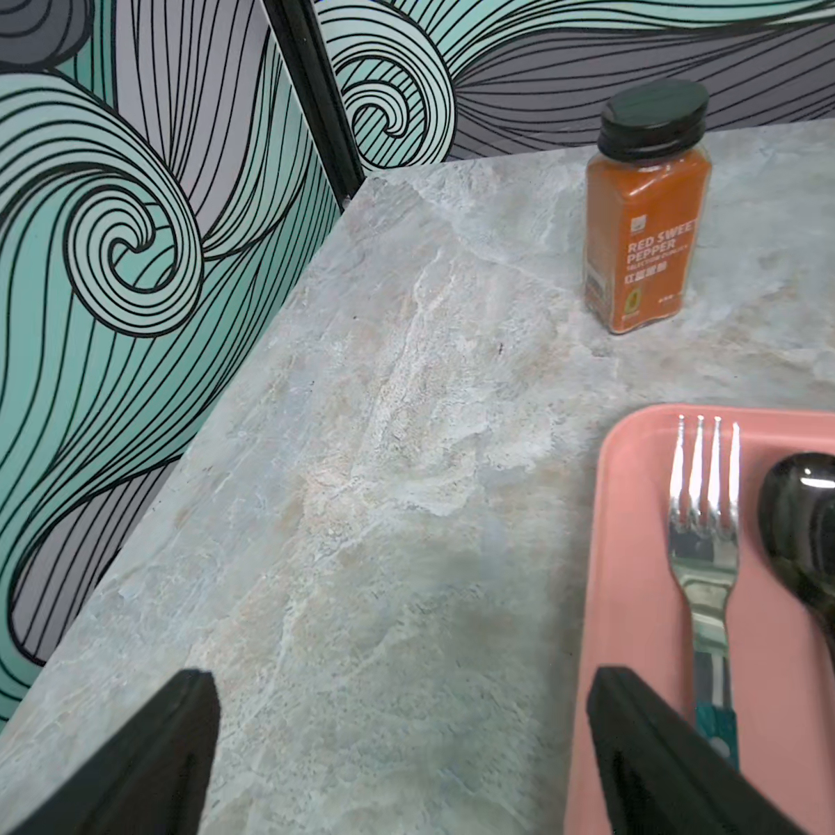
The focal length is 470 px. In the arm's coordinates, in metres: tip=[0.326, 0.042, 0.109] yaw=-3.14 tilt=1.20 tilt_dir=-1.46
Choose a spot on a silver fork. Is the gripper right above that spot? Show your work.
Silver fork: pixel (709, 520)
Going straight down, the gripper lands at: (477, 760)
Error right in the image ~ 0.104 m
Error up in the image ~ 0.072 m
Image right, in the arm's axes = (cos(yaw), sin(yaw)) = (cos(-3.14), sin(-3.14)) = (-1.000, -0.002)
Image up, in the arm's axes = (-sin(yaw), cos(yaw)) = (0.002, -1.000)
Move = error right * image right + error up * image up = 0.104 * (-1.000, -0.002) + 0.072 * (0.002, -1.000) = (-0.104, -0.072) m
New position = tip + move = (0.326, 0.042) + (-0.104, -0.072) = (0.222, -0.030) m
Distance to move = sqrt((-0.104)**2 + (-0.072)**2) = 0.126 m
Lined up (within 0.02 m)? 0.126 >= 0.02, so no
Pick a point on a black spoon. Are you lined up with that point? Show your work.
Black spoon: pixel (824, 536)
Going straight down, the gripper lands at: (477, 760)
Error right in the image ~ 0.133 m
Error up in the image ~ 0.056 m
Image right, in the arm's axes = (cos(yaw), sin(yaw)) = (cos(-3.14), sin(-3.14)) = (-1.000, -0.002)
Image up, in the arm's axes = (-sin(yaw), cos(yaw)) = (0.002, -1.000)
Move = error right * image right + error up * image up = 0.133 * (-1.000, -0.002) + 0.056 * (0.002, -1.000) = (-0.133, -0.056) m
New position = tip + move = (0.326, 0.042) + (-0.133, -0.056) = (0.193, -0.014) m
Distance to move = sqrt((-0.133)**2 + (-0.056)**2) = 0.144 m
Lined up (within 0.02 m)? 0.144 >= 0.02, so no
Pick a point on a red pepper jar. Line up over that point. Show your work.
Red pepper jar: pixel (646, 209)
Going straight down, the gripper lands at: (477, 760)
Error right in the image ~ 0.107 m
Error up in the image ~ 0.184 m
Image right, in the arm's axes = (cos(yaw), sin(yaw)) = (cos(-3.14), sin(-3.14)) = (-1.000, -0.002)
Image up, in the arm's axes = (-sin(yaw), cos(yaw)) = (0.002, -1.000)
Move = error right * image right + error up * image up = 0.107 * (-1.000, -0.002) + 0.184 * (0.002, -1.000) = (-0.107, -0.184) m
New position = tip + move = (0.326, 0.042) + (-0.107, -0.184) = (0.219, -0.142) m
Distance to move = sqrt((-0.107)**2 + (-0.184)**2) = 0.213 m
Lined up to begin with (within 0.02 m)? 0.213 >= 0.02, so no
